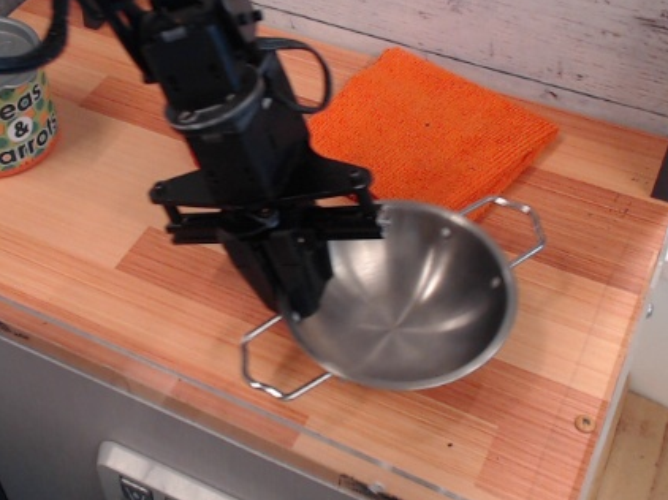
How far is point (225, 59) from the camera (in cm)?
35.0
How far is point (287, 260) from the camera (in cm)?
39.7
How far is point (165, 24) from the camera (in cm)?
34.9
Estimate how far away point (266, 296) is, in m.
0.419
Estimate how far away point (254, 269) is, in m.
0.408
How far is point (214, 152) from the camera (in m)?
0.375
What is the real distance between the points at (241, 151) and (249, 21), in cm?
4.9
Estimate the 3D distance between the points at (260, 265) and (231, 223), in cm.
2.3
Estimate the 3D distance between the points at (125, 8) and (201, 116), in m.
0.049
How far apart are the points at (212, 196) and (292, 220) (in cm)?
3.4
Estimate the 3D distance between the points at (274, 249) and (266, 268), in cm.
2.3
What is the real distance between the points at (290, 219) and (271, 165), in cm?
2.5
